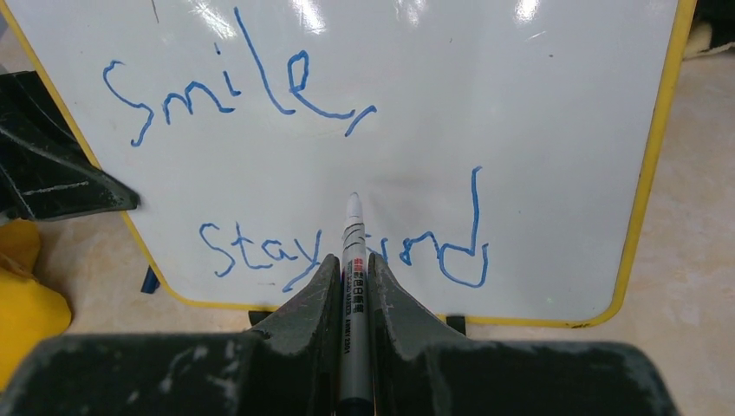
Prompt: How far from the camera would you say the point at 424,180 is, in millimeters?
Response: 217

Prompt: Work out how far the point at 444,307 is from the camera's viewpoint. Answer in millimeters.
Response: 267

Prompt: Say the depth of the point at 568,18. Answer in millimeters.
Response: 160

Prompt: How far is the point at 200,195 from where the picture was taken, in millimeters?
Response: 260

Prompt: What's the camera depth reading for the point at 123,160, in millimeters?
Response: 257

